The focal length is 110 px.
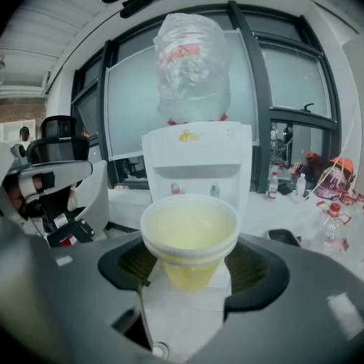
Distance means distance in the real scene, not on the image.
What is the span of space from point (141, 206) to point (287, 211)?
1100mm

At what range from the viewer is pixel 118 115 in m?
1.013

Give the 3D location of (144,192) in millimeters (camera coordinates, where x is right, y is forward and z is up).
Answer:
(-394, 1086, -107)

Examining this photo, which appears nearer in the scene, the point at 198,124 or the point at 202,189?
the point at 198,124

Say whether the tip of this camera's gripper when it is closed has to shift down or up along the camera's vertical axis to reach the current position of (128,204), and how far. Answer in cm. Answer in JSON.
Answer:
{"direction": "down", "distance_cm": 15.8}

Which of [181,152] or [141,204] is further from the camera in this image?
[141,204]

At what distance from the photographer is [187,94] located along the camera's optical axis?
24.6cm

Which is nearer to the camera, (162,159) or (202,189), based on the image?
(162,159)

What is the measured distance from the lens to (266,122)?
1.960ft

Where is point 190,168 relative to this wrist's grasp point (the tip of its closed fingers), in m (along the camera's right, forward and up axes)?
(0.020, 0.186, 0.088)

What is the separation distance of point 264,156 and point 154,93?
1.130m

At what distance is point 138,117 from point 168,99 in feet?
2.959

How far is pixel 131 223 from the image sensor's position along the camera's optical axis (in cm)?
98.2

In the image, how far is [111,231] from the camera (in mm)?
1101

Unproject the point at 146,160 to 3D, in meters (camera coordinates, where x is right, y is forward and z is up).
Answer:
(-0.107, 0.308, 0.063)

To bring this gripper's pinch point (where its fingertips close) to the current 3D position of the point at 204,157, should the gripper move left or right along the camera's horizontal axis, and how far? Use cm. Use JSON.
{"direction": "right", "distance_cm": 5.4}

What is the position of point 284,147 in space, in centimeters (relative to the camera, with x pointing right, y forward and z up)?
(103.6, 78.8, 34.9)

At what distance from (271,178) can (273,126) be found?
0.495m

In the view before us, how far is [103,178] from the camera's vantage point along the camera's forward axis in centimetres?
43.6

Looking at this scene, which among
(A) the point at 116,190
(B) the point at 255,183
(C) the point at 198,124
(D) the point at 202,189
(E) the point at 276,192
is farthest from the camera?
(A) the point at 116,190

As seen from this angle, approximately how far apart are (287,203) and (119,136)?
1747mm

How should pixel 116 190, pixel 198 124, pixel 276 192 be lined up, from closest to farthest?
pixel 198 124, pixel 276 192, pixel 116 190

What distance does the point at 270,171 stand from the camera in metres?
0.807

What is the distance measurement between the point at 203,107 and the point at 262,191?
2.794 feet

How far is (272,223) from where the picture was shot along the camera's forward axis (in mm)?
571

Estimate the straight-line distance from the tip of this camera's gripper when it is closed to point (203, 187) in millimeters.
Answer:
221

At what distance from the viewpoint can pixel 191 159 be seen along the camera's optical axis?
10.41 inches
